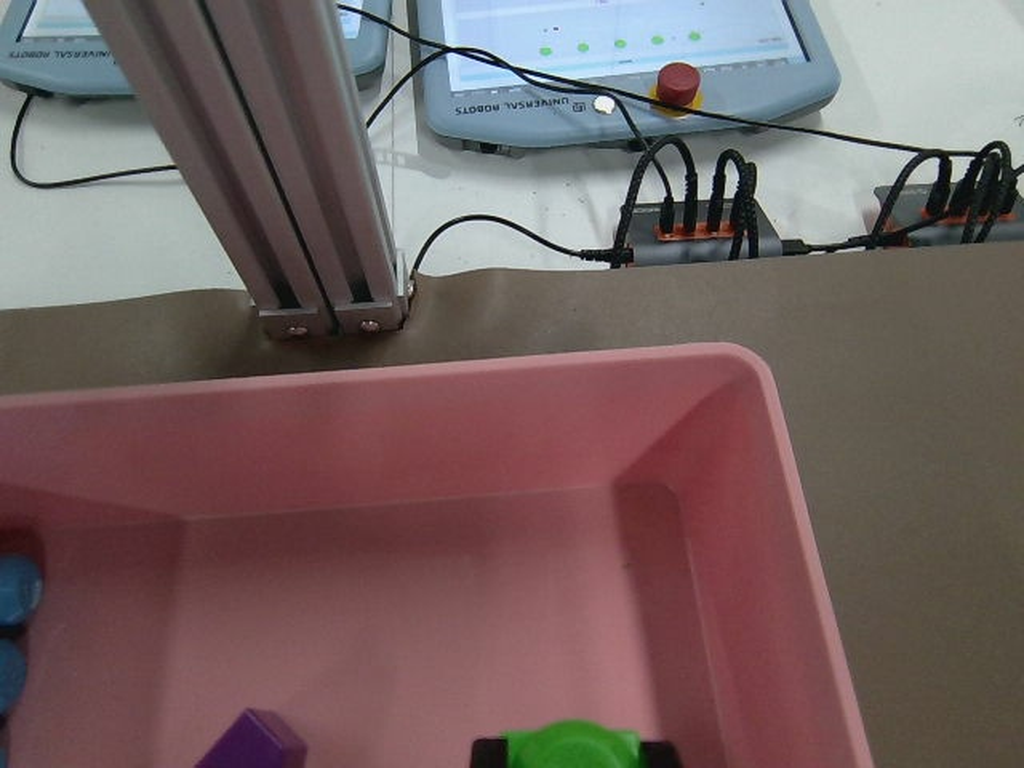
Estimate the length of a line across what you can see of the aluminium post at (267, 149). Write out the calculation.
True size ≈ 6.9 cm
Edges: (192, 192), (358, 99)
Size in pixels = √((358 - 192)² + (192 - 99)²) = 190 px
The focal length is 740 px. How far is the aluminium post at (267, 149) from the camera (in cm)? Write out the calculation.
Depth = focal length × true size / size in pixels = 740 × 6.9 / 190 = 26.9 cm
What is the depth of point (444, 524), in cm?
31.0
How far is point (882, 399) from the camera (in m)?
0.34
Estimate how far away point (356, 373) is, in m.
0.23
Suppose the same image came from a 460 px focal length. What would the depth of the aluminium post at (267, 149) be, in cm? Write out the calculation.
Depth = focal length × true size / size in pixels = 460 × 6.9 / 190 = 16.7 cm
